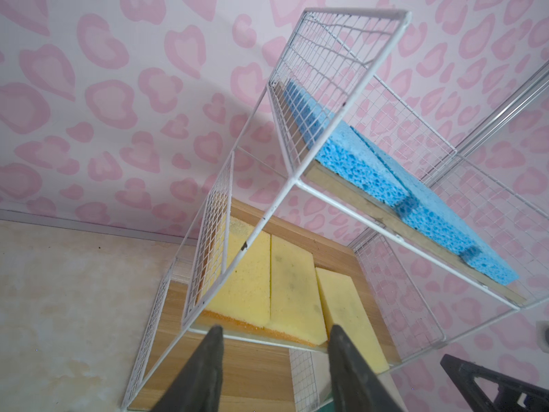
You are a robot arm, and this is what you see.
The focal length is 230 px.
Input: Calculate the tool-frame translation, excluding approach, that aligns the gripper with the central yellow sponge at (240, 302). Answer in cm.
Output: Shift 2.9cm to the left and 8.5cm down.
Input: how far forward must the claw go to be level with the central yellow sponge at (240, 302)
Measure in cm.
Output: The central yellow sponge at (240, 302) is 9.5cm ahead.
